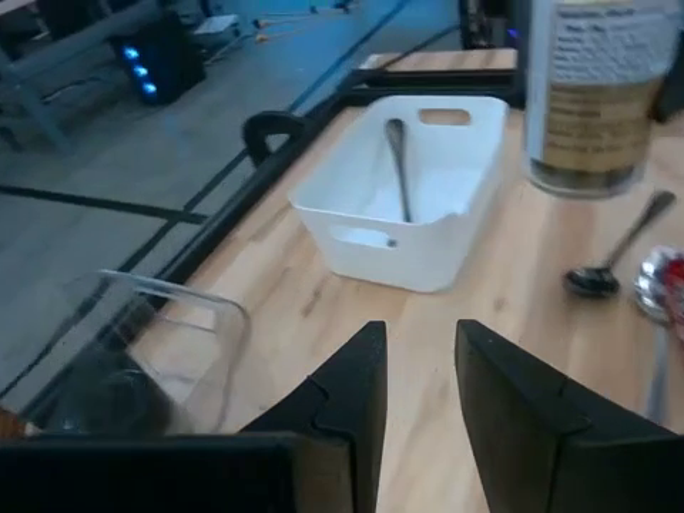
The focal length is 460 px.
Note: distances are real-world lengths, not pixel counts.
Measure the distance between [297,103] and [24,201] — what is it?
1726 mm

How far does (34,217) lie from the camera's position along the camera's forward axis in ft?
8.896

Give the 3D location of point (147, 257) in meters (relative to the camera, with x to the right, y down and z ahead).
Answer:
(-0.860, 0.004, 2.138)

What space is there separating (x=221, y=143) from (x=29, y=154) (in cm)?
159.1

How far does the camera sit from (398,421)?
12.10 inches

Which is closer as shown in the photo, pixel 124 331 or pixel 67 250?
pixel 124 331

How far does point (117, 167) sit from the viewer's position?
2944mm

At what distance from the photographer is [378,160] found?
19.25 inches

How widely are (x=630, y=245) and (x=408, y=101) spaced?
259mm

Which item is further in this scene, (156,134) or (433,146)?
(156,134)

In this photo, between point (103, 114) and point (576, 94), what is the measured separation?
414.2 cm

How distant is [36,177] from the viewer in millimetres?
3128

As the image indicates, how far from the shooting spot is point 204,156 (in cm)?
278.1

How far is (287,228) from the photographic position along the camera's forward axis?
50.2cm

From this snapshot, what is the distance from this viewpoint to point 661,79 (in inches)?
6.79

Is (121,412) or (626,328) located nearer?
(121,412)

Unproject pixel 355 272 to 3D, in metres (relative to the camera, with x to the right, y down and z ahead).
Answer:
(0.013, 0.015, 0.409)

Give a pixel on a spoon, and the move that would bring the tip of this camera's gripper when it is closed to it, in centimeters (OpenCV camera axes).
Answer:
[396,148], offset (3.8, -13.2, 37.2)
